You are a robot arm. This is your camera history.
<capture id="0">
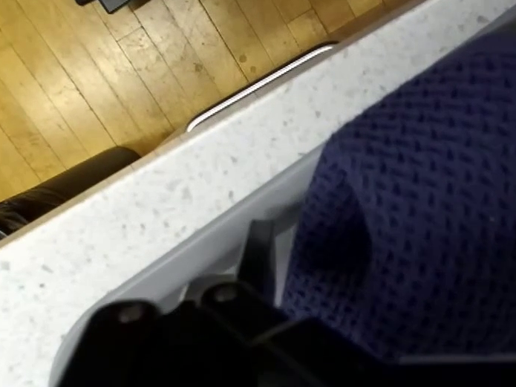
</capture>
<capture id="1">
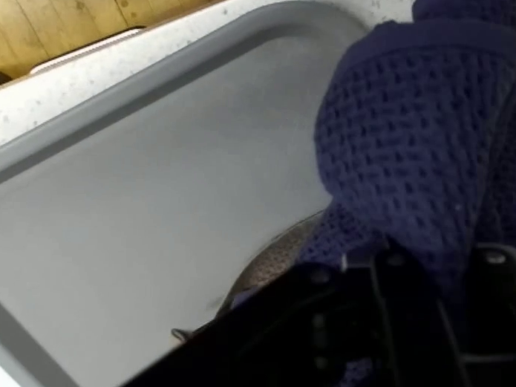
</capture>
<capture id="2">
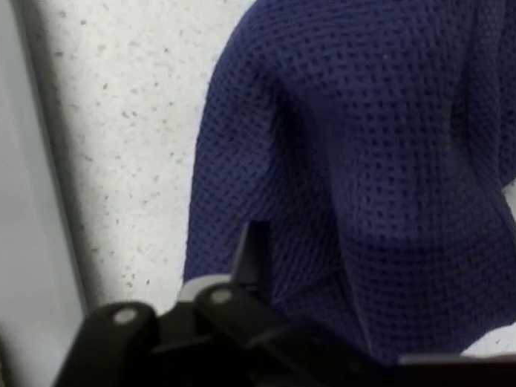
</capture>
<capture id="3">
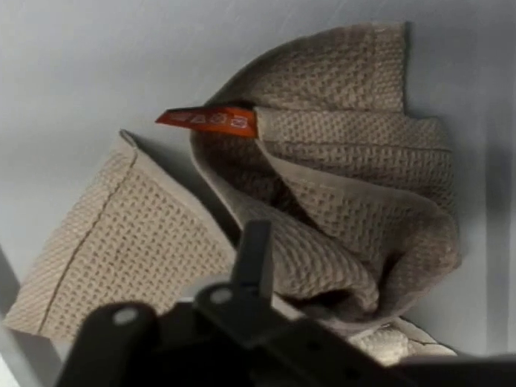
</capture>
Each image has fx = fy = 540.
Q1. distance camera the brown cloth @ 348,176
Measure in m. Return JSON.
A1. {"result_m": 0.245}

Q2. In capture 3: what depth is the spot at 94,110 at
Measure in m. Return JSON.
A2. {"result_m": 0.269}

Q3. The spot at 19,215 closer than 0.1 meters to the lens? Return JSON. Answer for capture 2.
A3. {"result": false}

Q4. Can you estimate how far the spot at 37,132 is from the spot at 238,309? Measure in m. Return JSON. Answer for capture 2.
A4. {"result_m": 0.142}

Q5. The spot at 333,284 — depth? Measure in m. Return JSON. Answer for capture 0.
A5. {"result_m": 0.149}

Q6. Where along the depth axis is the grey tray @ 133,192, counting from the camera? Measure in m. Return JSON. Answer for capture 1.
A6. {"result_m": 0.347}

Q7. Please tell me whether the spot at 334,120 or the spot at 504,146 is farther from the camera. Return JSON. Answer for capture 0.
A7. {"result": "spot at 334,120"}

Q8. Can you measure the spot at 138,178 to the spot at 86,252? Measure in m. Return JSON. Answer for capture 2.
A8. {"result_m": 0.044}

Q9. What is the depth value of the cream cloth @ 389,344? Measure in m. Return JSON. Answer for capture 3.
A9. {"result_m": 0.290}

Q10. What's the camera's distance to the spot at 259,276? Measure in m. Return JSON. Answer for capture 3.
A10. {"result_m": 0.122}

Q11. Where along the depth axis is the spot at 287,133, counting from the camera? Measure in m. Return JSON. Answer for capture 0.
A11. {"result_m": 0.182}

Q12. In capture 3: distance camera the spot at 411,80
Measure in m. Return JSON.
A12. {"result_m": 0.266}

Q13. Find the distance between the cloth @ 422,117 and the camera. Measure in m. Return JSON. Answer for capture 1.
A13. {"result_m": 0.133}

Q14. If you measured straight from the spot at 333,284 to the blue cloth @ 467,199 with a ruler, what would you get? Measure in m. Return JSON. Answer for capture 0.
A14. {"result_m": 0.046}

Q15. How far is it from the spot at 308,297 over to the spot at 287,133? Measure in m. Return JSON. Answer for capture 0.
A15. {"result_m": 0.058}

